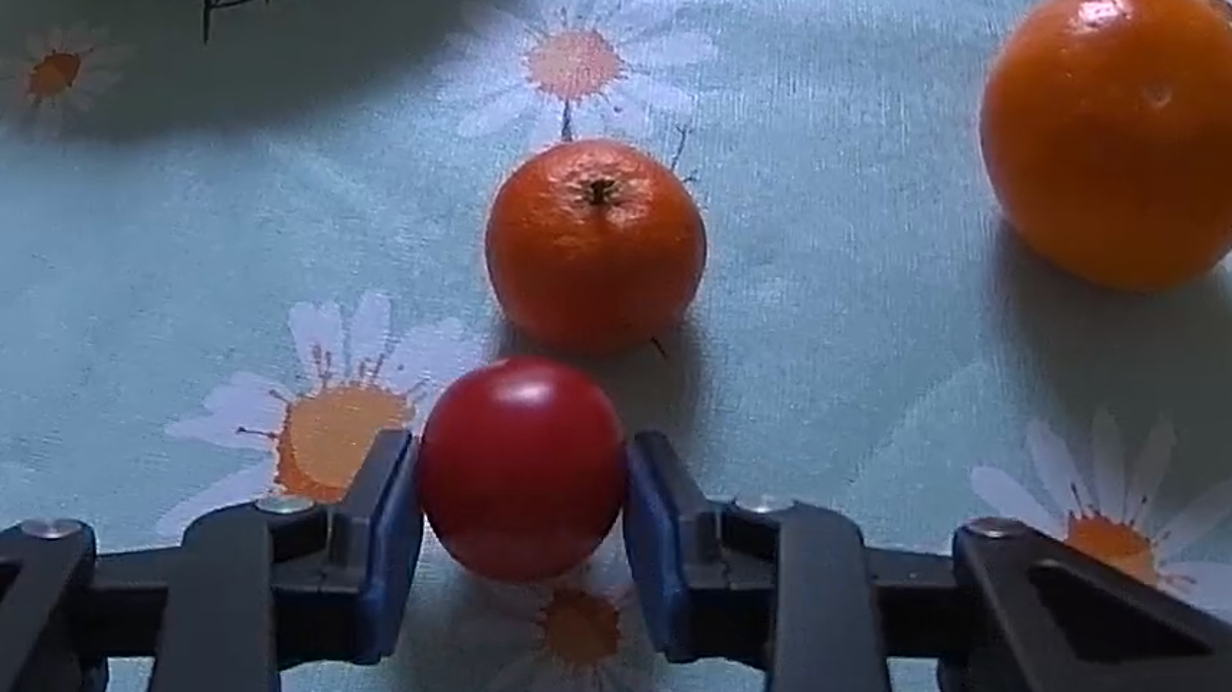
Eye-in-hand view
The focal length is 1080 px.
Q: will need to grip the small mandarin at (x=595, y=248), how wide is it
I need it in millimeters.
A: Probably around 37 millimeters.
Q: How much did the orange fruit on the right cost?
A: Can't tell from the photo.
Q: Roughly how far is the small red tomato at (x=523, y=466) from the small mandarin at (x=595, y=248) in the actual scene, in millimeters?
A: Best guess: 52 millimeters.
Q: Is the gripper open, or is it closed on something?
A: The gripper is closed around a round red object.
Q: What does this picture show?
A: A dark gripper with blue pads holds a shiny round red object that looks like a tomato, with two orange citrus fruits nearby on a pale blue cloth printed with daisies.
